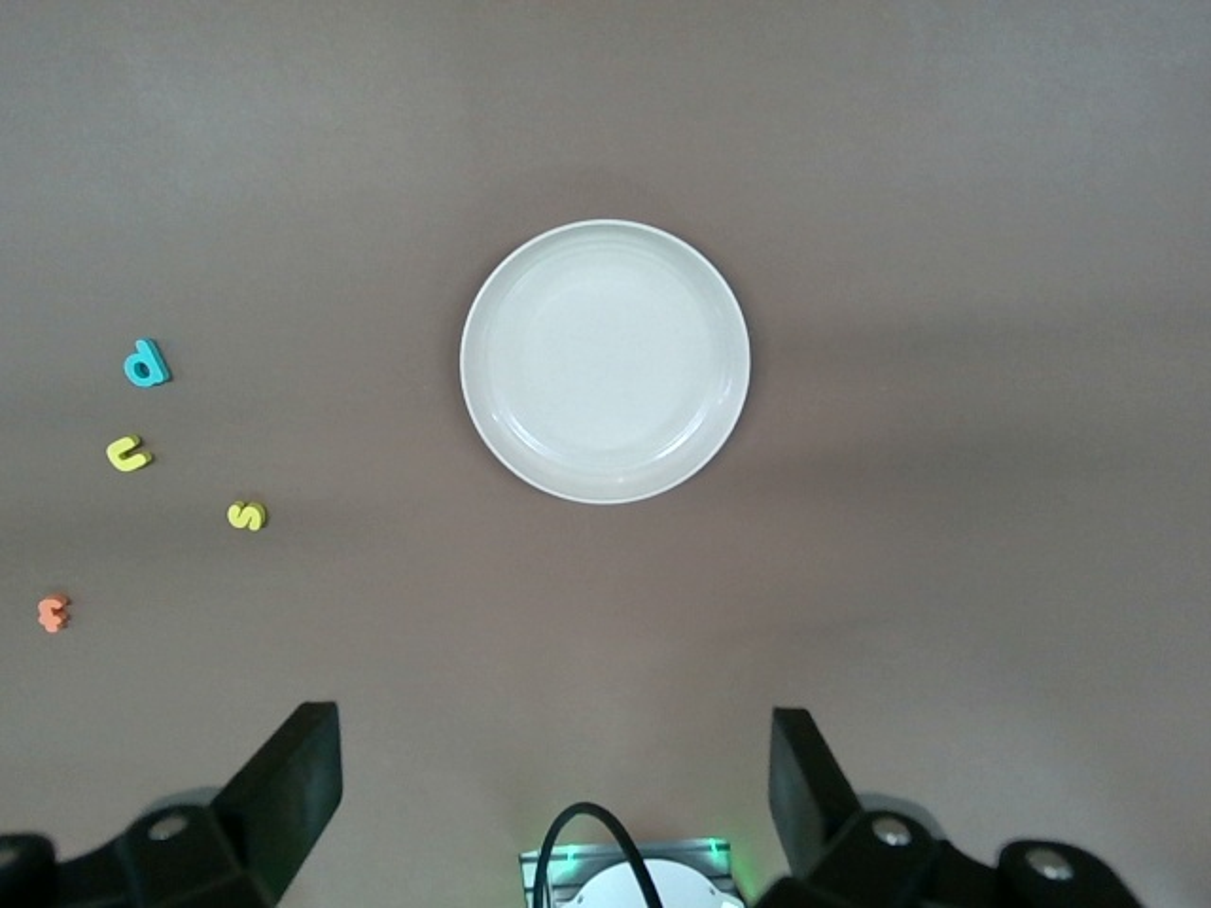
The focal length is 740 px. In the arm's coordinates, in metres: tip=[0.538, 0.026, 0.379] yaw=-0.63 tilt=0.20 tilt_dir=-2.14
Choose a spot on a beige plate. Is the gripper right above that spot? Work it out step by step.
Beige plate: at (606, 360)
Going straight down, the gripper lands at: (582, 376)
Offset right in the picture ≈ 0.017 m
Offset up in the picture ≈ 0.011 m
Picture right, in the arm's axes = (cos(yaw), sin(yaw)) = (cos(-0.63), sin(-0.63)) = (0.808, -0.589)
Picture up, in the arm's axes = (-sin(yaw), cos(yaw)) = (0.589, 0.808)
Move = offset right × picture right + offset up × picture up = 0.017 × (0.808, -0.589) + 0.011 × (0.589, 0.808) = (0.020, -0.001) m
New position = tip + move = (0.538, 0.026) + (0.020, -0.001) = (0.558, 0.025) m
Length of the move = √(0.020² + (-0.001)²) = 0.02002 m
Lined up (within 0.02 m)? 0.02002 ≥ 0.02, so no
